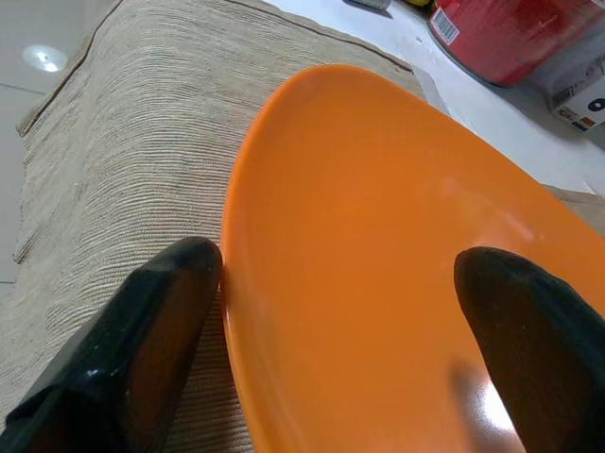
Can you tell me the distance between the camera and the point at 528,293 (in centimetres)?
7.5

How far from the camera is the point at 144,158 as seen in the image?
0.424 ft

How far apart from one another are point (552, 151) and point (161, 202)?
1.103ft

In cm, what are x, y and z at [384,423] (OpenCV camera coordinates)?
(2.2, 5.4, 10.7)

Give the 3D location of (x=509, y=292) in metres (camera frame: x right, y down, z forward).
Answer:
(0.043, 0.013, 0.080)

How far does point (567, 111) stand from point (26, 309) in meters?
0.446

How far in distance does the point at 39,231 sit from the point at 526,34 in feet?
1.177

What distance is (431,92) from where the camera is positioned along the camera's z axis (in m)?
0.269

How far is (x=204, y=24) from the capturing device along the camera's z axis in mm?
183

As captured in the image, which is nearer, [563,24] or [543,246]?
[543,246]

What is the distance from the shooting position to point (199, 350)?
94 mm

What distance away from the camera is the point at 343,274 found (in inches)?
5.04

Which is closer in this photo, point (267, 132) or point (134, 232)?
point (134, 232)

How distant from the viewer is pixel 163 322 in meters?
0.068

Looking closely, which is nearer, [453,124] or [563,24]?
[453,124]

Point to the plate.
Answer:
(397, 273)

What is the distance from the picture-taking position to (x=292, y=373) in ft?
0.314

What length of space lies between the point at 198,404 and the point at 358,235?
0.080m
